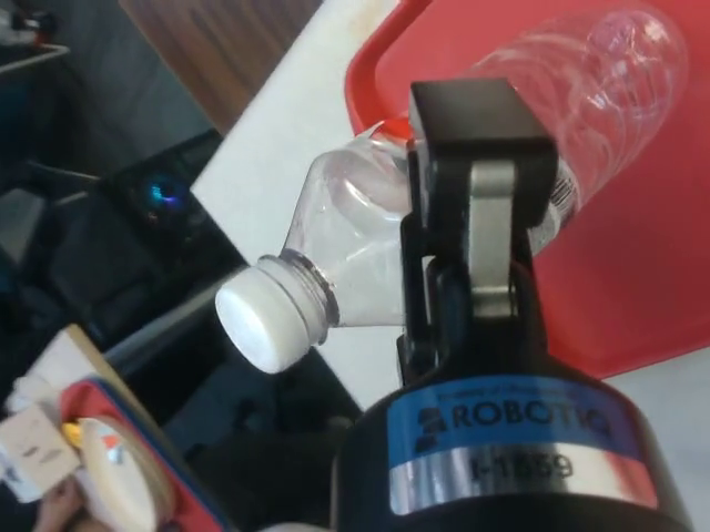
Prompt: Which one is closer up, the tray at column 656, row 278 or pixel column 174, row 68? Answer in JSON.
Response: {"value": "tray at column 656, row 278"}

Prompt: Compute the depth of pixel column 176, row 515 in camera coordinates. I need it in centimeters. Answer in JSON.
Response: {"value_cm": 115.9}

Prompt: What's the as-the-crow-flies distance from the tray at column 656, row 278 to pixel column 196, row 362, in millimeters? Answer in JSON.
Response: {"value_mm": 1720}

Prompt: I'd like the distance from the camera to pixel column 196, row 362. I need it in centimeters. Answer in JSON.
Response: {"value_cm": 197.0}

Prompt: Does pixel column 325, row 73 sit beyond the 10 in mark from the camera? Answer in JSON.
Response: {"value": true}

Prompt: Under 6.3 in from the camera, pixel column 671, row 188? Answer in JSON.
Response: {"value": false}

